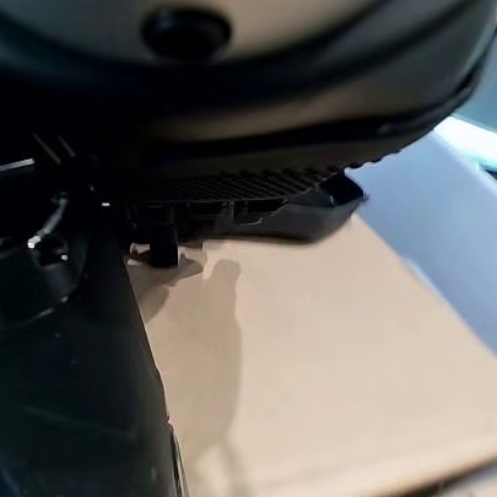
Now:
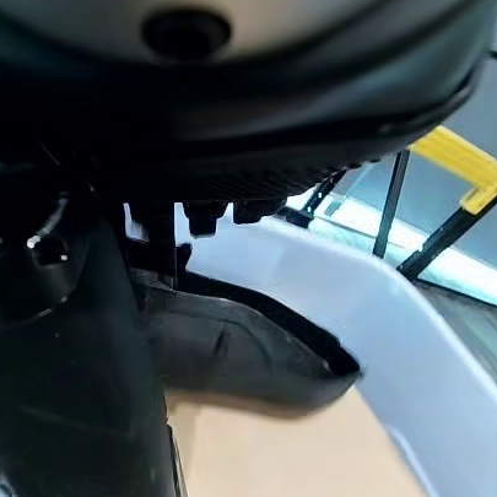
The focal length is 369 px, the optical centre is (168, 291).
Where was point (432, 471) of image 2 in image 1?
[443, 286]
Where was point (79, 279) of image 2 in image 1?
on the gripper
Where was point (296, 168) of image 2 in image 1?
on the gripper
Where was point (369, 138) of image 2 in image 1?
on the gripper
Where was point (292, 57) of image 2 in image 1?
on the gripper
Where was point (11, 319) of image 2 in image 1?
on the gripper
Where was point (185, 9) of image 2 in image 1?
on the gripper
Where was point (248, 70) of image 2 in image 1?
on the gripper
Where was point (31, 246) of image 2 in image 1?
on the gripper
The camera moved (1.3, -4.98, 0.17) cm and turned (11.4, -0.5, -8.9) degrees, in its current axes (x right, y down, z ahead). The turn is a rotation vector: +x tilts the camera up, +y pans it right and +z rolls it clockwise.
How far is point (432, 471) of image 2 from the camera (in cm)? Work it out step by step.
Same point in image 1: (443, 286)
Lens distortion: small
Without the rotation = (443, 286) rotated by (-11.4, 0.5, 8.9) degrees = (448, 405)
Parallax in y = 405 - 471 = -66 px
Pixels from centre = 405 - 291 = 114 px
Depth = (focal length × move down - pixels from centre × move ahead) / parallax = (369 × (-4.98) - 114 × 0.17) / (-66) = (-1837.62 - 19.38) / (-66) = -1857 / (-66) = 28.1 cm
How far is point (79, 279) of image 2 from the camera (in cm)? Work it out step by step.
Same point in image 1: it moves with the camera, so can't triangulate
Depth ≈ 6.3 cm
